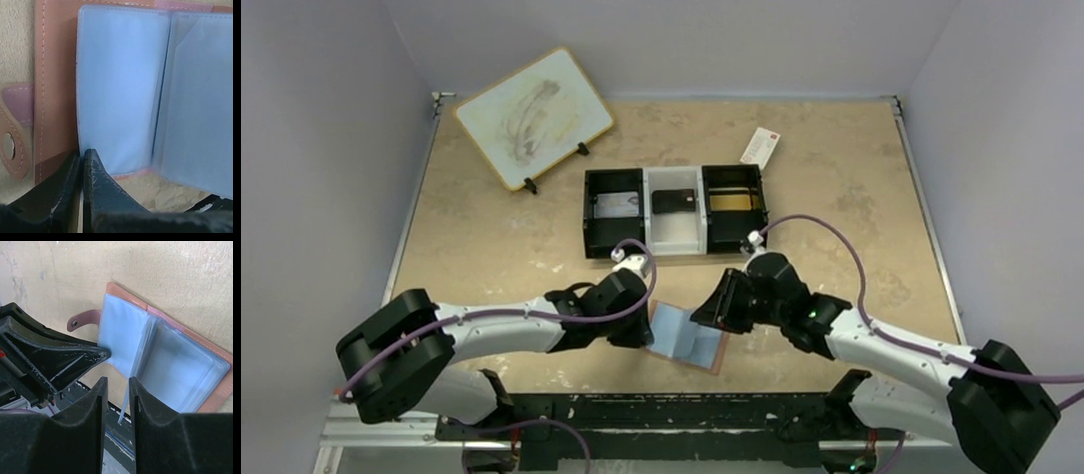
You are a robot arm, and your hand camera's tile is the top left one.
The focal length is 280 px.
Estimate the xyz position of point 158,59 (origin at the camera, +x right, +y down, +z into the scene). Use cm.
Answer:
(2.2, -2.9, 14.7)

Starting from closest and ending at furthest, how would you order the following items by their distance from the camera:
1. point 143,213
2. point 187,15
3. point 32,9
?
point 143,213, point 32,9, point 187,15

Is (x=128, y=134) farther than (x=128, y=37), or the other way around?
(x=128, y=134)

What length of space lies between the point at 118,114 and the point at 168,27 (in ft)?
0.168

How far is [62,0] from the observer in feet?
0.394

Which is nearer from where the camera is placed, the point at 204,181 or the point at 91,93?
the point at 91,93

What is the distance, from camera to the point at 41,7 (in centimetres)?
11.7

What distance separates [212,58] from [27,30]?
0.285ft

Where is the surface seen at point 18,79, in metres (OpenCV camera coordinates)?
(-0.045, -0.017, 0.125)

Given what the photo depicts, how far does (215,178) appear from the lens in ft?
0.503

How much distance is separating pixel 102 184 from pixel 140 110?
6.5cm

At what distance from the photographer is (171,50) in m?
0.147

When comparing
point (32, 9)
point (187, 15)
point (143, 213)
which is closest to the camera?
point (143, 213)

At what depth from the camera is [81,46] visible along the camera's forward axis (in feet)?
0.391

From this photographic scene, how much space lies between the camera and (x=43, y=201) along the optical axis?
78mm

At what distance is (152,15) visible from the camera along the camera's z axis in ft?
0.445

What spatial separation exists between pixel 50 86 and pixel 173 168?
8.4 centimetres

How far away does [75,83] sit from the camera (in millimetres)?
135

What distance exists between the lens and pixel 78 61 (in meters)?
0.121

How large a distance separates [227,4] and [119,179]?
4.89 inches

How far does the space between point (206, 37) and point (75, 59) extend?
0.208 feet

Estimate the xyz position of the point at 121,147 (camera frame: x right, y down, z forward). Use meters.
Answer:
(0.003, 0.017, 0.155)
